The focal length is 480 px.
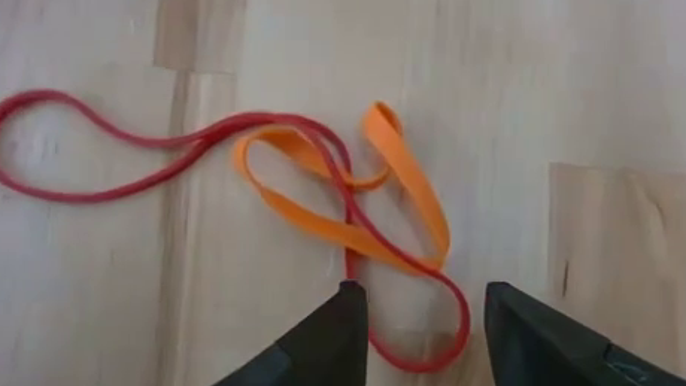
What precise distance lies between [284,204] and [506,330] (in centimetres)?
6.4

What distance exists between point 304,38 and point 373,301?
74 mm

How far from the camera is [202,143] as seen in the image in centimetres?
13.0

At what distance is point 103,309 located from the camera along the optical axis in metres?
0.123

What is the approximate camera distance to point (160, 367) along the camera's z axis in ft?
0.399

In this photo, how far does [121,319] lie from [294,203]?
5.2 cm

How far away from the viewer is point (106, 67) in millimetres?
134

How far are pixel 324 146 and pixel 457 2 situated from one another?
2.28 inches

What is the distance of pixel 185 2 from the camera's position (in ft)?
0.451

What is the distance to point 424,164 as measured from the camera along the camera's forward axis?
132 mm

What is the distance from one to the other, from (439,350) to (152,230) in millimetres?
80

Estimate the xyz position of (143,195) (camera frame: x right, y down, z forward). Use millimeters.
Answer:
(-51, 1, 128)

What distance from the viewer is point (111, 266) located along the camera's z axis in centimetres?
12.5

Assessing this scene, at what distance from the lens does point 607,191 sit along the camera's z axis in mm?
132

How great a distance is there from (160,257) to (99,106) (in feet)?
0.140

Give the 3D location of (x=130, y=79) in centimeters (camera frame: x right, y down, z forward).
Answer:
(-5.6, -3.0, 13.4)

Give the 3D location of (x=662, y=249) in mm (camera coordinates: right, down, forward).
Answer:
(91, 16, 129)

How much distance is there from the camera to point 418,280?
0.126 m
